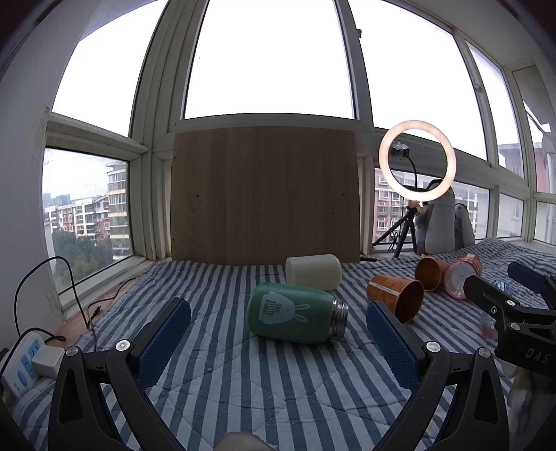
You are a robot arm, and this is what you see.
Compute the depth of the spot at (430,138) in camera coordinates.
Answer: About 61.5 centimeters.
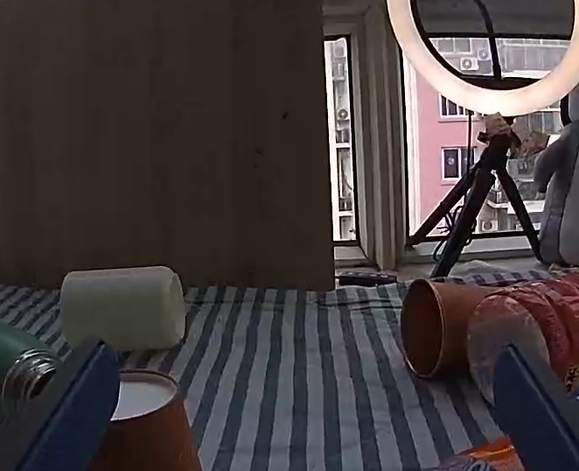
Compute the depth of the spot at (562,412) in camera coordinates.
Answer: About 8.5 centimeters.
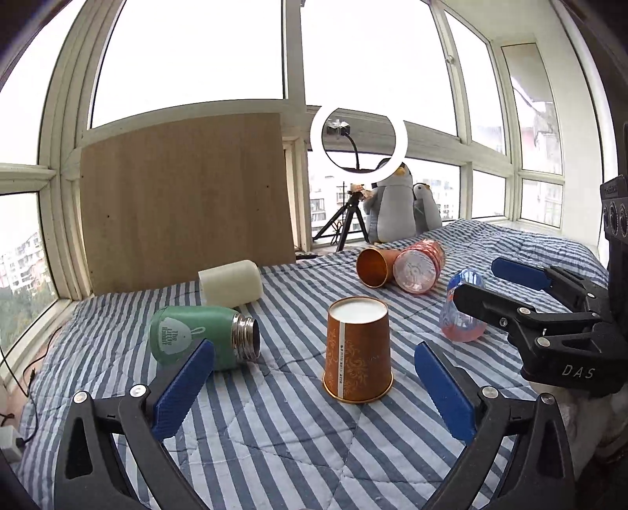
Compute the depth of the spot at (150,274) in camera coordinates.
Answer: About 47.6 centimeters.
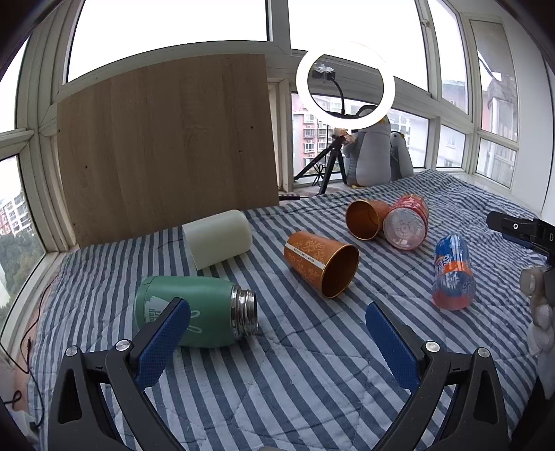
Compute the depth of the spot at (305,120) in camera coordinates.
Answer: About 59.7 centimeters.
